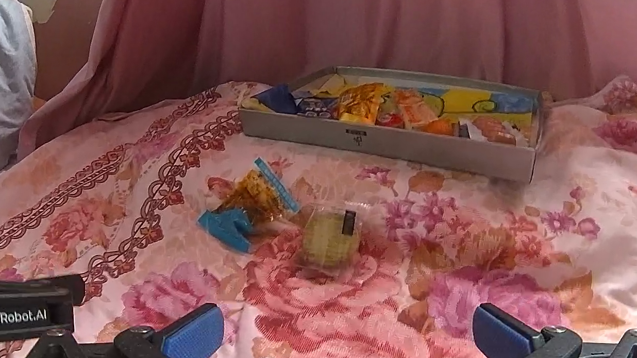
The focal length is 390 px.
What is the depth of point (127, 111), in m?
0.69
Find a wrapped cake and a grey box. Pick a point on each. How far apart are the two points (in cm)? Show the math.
Wrapped cake: pixel (331, 238), depth ≈ 32.8 cm
Grey box: pixel (447, 153), depth ≈ 36.4 cm
Gap across the image ≈ 13.7 cm
Depth gap = 36.4 − 32.8 = 3.6 cm
Straight-line distance = √(gap across the image² + depth gap²) = √(13.7² + 3.6²) = 14.2 cm
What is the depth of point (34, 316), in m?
0.12
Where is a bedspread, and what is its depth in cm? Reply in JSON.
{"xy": [524, 271], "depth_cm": 31.2}
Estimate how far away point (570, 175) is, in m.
0.35
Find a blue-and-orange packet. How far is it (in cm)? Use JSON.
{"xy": [249, 209], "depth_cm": 36.4}
